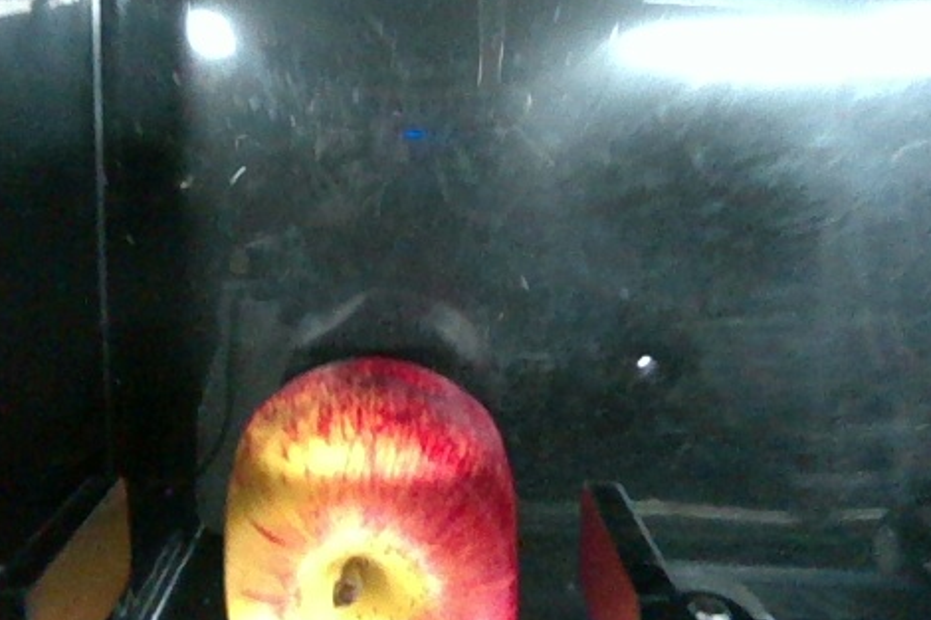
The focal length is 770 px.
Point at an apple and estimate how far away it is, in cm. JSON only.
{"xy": [371, 561], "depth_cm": 14.9}
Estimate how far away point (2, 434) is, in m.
0.170
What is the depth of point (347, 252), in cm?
20.5
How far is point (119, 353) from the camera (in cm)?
21.4
